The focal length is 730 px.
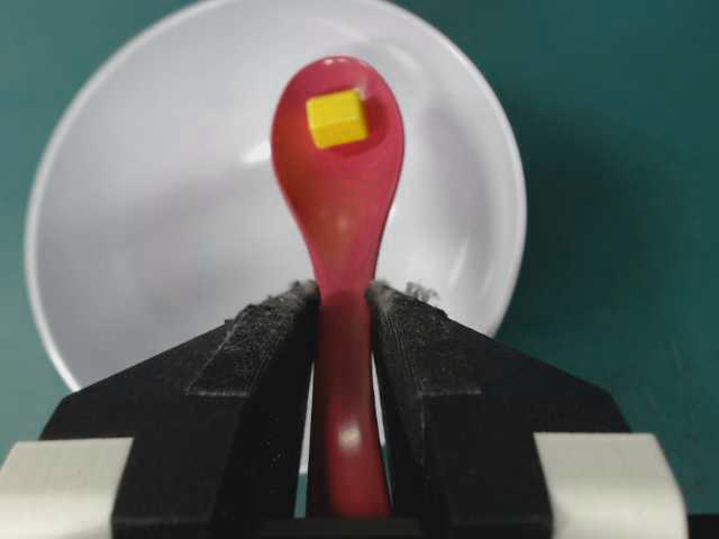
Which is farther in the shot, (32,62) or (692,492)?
(32,62)

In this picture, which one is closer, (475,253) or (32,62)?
(475,253)

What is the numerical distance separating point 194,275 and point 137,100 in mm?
65

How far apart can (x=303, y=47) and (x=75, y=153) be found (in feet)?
0.27

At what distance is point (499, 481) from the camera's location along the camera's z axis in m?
0.08

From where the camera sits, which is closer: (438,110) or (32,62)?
(438,110)

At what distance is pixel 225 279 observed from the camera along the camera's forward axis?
273mm

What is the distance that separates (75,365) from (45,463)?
0.14 metres

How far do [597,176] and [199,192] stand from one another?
0.15m

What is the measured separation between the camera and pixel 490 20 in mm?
290

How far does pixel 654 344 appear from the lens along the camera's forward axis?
0.823 feet

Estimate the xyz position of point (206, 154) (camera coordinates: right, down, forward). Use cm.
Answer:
(-5.5, -4.6, 27.0)

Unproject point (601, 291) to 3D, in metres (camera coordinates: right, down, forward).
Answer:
(0.087, 0.004, 0.258)

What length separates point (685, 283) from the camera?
25.4cm

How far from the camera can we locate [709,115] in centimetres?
26.7

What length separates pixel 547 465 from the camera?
7.9 cm

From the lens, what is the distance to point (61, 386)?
0.933 ft

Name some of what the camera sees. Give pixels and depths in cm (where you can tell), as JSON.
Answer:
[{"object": "yellow block", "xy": [336, 118]}, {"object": "spoon", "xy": [337, 225]}, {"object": "bowl", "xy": [146, 225], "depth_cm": 26.1}]
